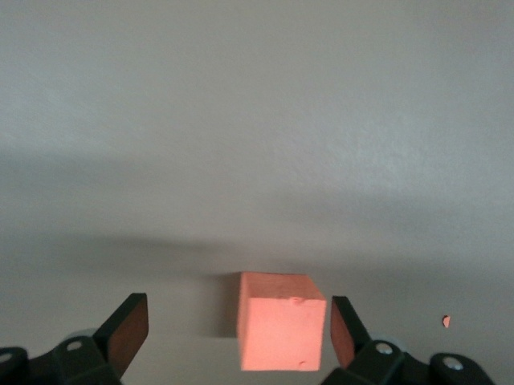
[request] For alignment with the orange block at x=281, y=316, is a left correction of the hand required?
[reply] no
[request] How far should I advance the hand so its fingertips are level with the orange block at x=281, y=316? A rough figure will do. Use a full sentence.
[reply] Along where the gripper points, the separation between its tips and the orange block at x=281, y=316 is 6 cm.
